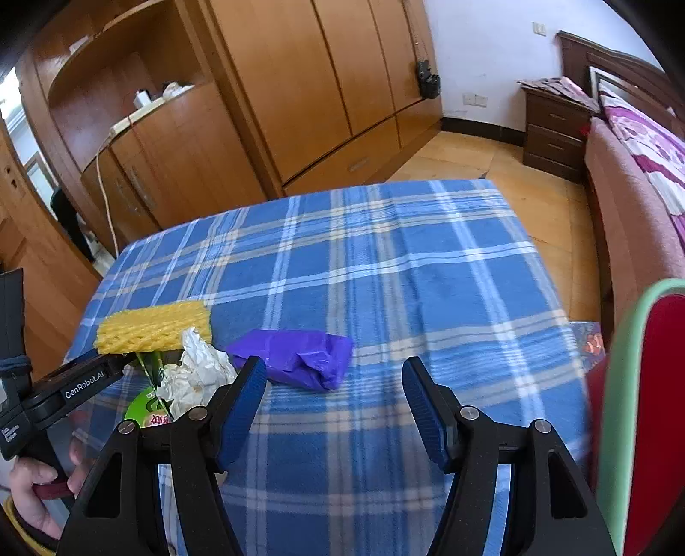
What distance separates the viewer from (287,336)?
146 millimetres

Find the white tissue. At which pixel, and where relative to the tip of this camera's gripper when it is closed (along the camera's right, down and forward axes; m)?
[195, 371], offset (-0.072, 0.003, -0.014)

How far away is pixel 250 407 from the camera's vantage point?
0.10 metres

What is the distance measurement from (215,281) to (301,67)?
0.80 m

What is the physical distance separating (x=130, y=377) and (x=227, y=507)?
0.509 feet

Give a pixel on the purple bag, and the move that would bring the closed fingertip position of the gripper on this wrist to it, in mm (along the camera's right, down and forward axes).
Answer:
[300,357], offset (-19, -4, 0)

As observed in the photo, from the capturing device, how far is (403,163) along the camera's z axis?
1.38 meters

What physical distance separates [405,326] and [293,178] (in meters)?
0.79

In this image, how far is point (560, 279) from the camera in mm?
718

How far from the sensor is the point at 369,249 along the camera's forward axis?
0.20 metres

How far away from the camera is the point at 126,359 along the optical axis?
14.4cm

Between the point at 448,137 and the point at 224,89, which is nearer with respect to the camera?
the point at 224,89

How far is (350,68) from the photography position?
752 millimetres

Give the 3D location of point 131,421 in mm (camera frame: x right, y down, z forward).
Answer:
(-70, 44, 62)

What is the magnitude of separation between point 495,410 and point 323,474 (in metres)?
0.10

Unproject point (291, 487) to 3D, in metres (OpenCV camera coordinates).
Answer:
(-0.024, 0.103, 0.110)

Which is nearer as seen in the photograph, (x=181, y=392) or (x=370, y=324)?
(x=181, y=392)

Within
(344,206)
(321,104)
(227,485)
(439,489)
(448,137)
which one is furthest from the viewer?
(448,137)

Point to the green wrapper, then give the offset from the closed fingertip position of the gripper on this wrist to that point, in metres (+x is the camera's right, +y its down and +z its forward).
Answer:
[144, 404], offset (-0.149, 0.049, 0.021)

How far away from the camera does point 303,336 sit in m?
0.14

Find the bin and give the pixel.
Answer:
(629,406)
